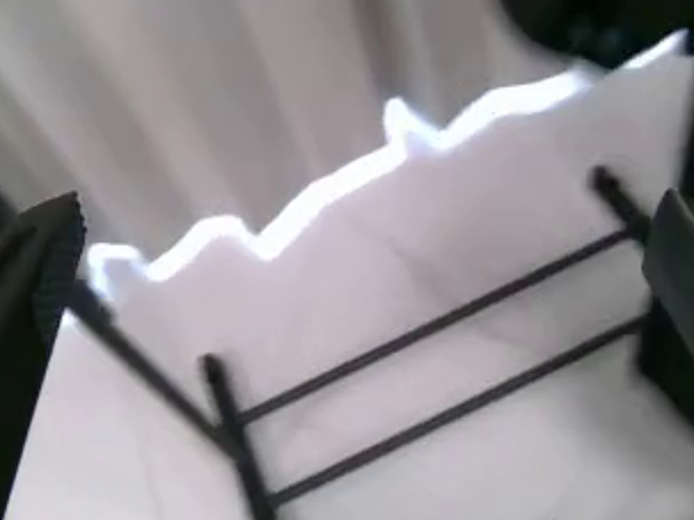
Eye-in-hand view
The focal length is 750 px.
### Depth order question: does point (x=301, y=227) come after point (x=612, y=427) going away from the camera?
Yes

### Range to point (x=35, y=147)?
1.084 metres

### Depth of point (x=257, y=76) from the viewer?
1.133 metres

